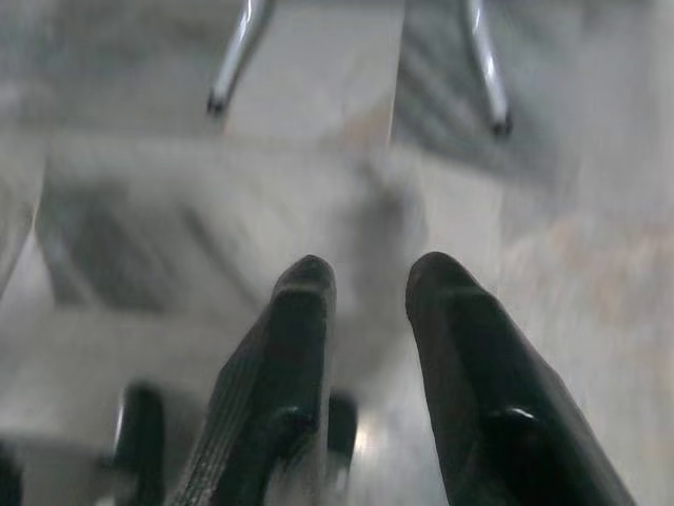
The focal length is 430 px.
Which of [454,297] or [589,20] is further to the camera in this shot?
[589,20]

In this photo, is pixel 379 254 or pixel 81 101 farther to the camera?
pixel 81 101

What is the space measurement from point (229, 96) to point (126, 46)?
254 millimetres

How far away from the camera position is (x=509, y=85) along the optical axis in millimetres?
766

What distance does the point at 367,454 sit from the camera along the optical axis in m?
0.601

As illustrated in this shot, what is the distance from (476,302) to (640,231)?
76.3 centimetres

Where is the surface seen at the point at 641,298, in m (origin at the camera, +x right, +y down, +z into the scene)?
(0.467, 0.077, 0.650)

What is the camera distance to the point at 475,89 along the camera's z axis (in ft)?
2.446

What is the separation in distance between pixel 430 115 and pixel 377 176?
0.472ft

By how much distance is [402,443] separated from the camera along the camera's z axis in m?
0.605

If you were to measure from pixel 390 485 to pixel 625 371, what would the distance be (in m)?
0.380

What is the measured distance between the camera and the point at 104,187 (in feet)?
2.631

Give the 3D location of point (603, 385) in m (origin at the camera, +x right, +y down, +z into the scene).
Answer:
(0.392, 0.199, 0.622)

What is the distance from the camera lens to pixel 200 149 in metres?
0.788

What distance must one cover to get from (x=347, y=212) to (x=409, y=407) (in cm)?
30.9

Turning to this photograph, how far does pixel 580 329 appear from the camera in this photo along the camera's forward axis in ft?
2.110

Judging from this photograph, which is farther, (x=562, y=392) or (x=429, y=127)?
(x=429, y=127)

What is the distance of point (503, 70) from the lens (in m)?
0.779

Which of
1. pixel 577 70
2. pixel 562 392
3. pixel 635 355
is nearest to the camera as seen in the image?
pixel 562 392

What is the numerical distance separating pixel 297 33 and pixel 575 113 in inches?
20.80

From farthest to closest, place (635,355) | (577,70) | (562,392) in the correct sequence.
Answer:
(577,70) → (635,355) → (562,392)

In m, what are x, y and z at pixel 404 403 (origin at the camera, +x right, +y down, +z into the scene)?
(0.100, 0.222, 0.614)

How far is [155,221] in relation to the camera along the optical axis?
77.5cm
